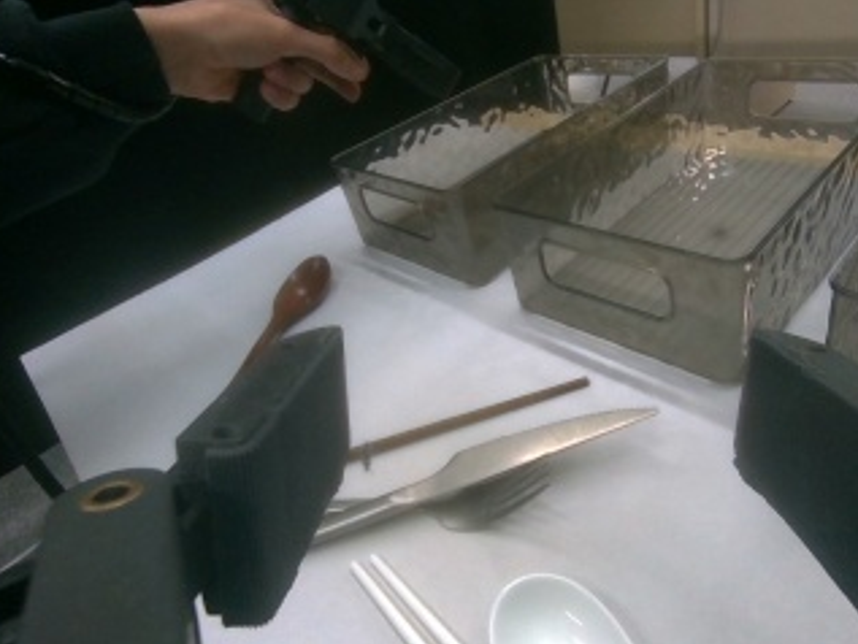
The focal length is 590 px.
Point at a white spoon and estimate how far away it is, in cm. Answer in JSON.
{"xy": [548, 612], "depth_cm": 21.1}
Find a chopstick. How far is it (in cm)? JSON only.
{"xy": [404, 610], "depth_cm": 24.0}
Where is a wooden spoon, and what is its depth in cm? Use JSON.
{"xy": [304, 288], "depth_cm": 43.9}
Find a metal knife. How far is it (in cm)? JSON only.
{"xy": [480, 464], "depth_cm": 27.1}
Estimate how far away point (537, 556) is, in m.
0.246
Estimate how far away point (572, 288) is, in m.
0.338
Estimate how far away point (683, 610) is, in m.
0.216
